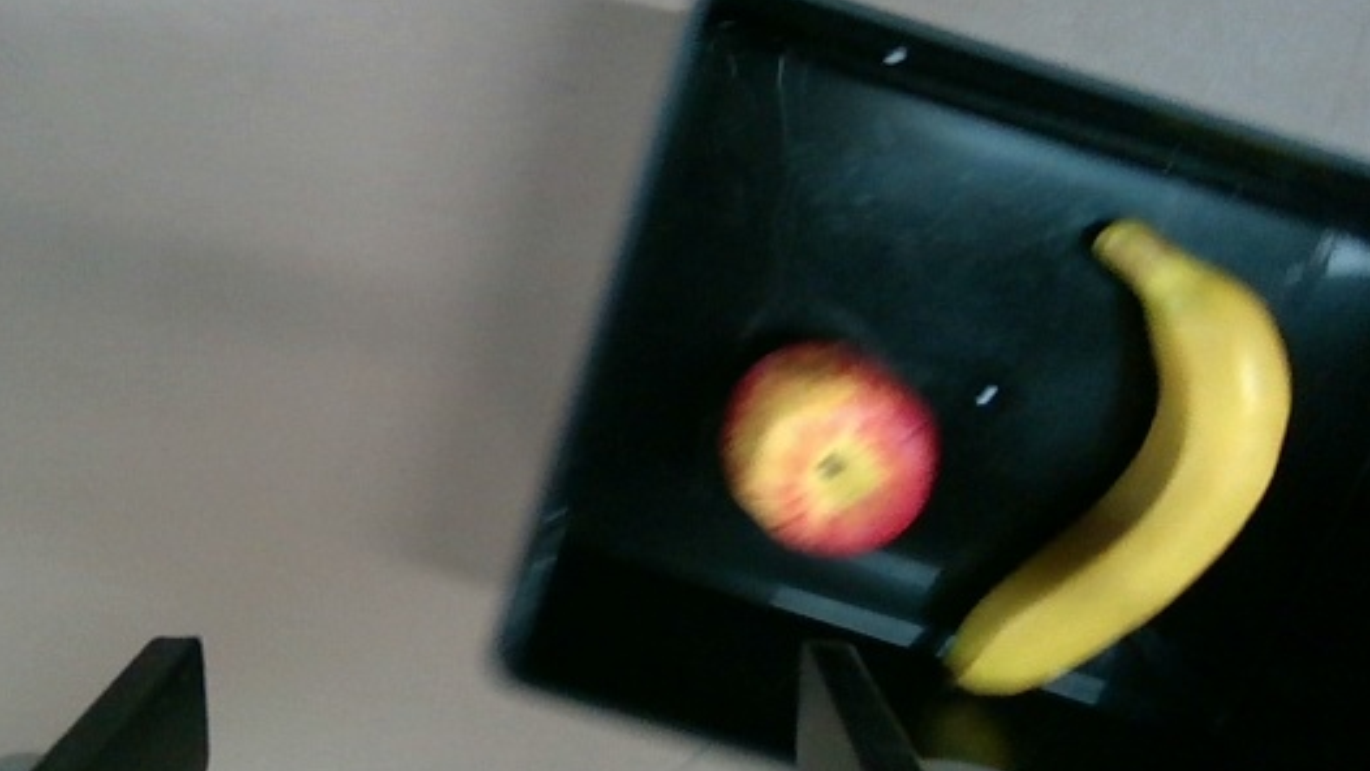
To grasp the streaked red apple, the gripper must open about seventy-six millimetres.
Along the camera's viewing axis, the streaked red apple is three hundred forty-three millimetres out.
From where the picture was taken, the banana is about three hundred sixty-one millimetres away.
